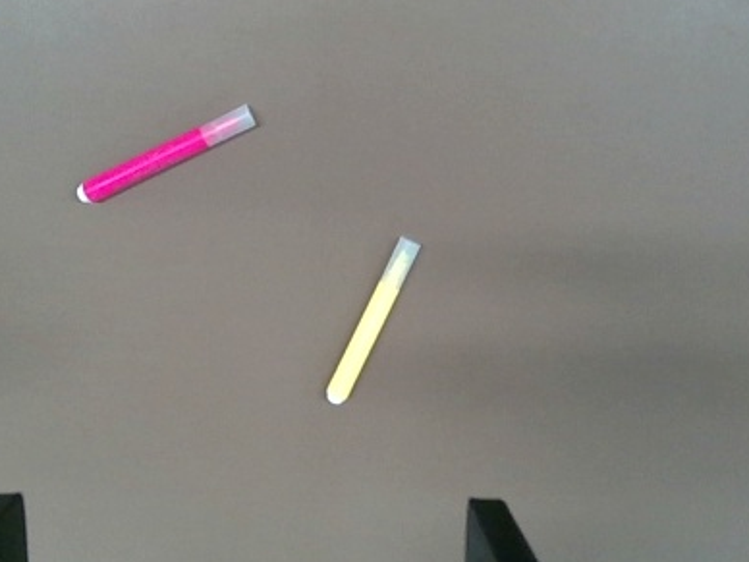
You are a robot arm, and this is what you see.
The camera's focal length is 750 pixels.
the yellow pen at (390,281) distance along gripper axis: 367 mm
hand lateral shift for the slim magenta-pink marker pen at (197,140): left: 58 mm
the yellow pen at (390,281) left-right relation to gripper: right
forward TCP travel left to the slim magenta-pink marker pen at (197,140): 357 mm
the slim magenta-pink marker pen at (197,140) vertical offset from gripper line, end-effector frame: up: 90 mm
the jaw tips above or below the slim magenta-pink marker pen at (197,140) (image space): below
